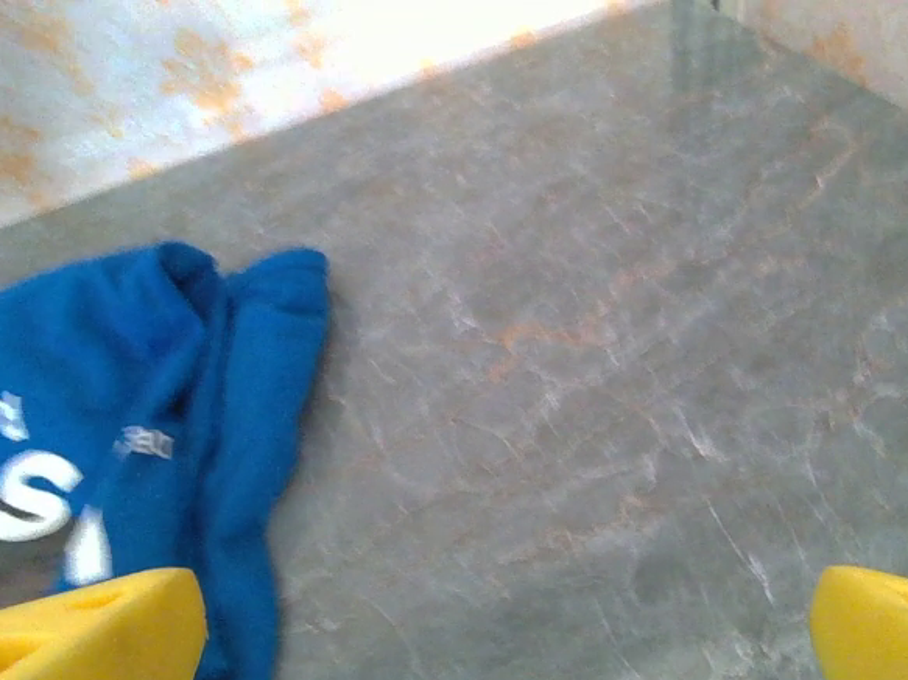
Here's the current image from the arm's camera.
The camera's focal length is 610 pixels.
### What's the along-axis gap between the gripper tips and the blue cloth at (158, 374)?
118 mm.

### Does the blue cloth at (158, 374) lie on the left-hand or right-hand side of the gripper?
Left.

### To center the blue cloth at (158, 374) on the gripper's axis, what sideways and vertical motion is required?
120 mm to the left, then 21 mm down.

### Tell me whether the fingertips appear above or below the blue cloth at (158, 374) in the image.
Below.

